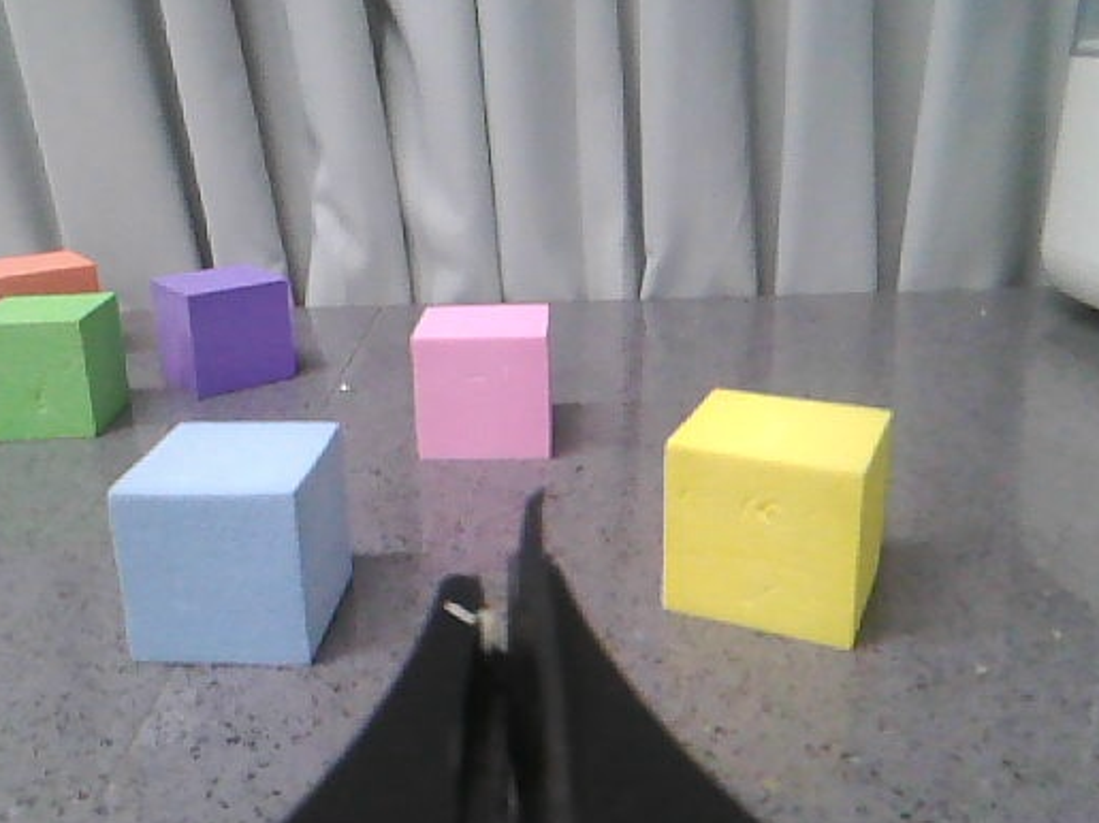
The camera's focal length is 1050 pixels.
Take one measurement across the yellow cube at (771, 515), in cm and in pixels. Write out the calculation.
Actual size ≈ 8.1 cm
Edges: (758, 627), (786, 396)
Size in the image = √((786 − 758)² + (627 − 396)²) = 233 px
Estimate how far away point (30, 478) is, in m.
0.488
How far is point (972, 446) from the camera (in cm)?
48.5
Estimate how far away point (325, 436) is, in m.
0.361
